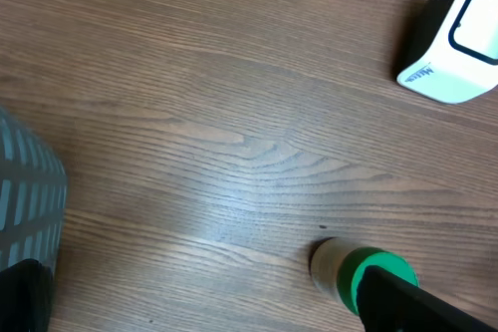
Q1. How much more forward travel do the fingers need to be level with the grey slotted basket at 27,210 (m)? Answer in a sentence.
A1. To be level with the grey slotted basket at 27,210, the gripper must still advance 0.106 m.

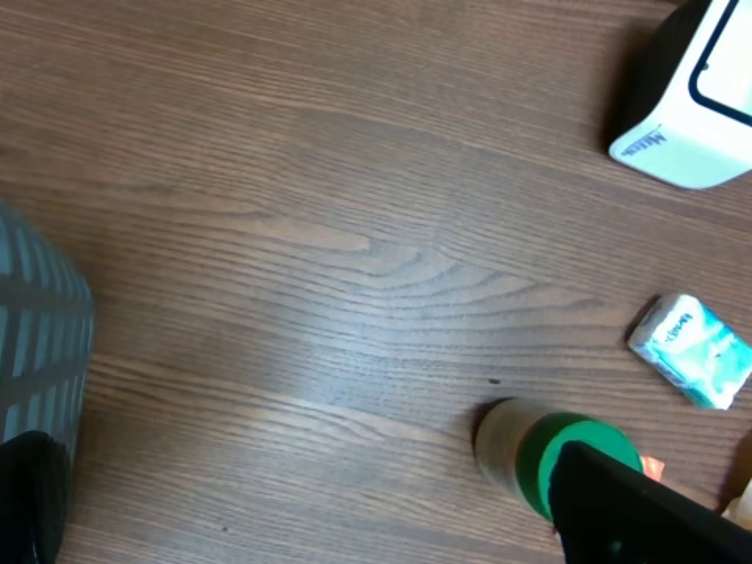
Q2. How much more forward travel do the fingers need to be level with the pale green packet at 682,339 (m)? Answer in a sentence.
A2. To be level with the pale green packet at 682,339, the gripper must still advance 0.238 m.

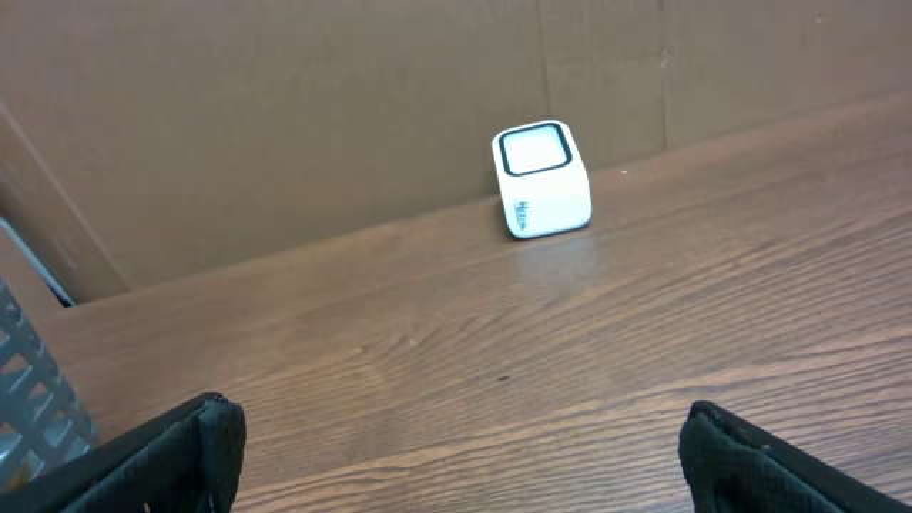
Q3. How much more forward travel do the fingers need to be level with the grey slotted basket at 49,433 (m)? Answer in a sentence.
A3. To be level with the grey slotted basket at 49,433, the gripper must still advance 0.133 m.

